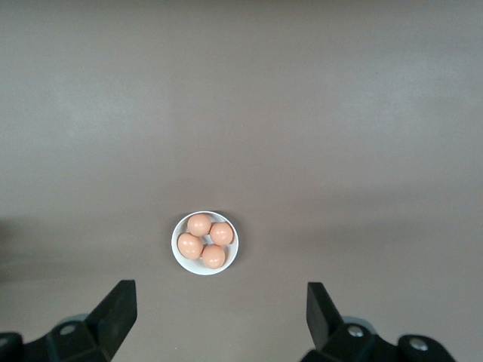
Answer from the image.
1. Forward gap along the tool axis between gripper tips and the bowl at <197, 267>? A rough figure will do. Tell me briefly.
Around 36 centimetres to go.
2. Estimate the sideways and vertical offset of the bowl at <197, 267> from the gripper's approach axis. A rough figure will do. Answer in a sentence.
It's 7 centimetres to the left and 14 centimetres down in the gripper's frame.
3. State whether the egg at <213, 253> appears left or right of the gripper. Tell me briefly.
Left, as far as I can tell.
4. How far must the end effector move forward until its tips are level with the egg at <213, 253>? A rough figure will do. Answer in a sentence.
I'd say 34 centimetres.
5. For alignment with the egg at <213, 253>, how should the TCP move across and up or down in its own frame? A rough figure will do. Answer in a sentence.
The alignment correction needed for the egg at <213, 253> in the tool frame is 4 centimetres to the left and 11 centimetres down.
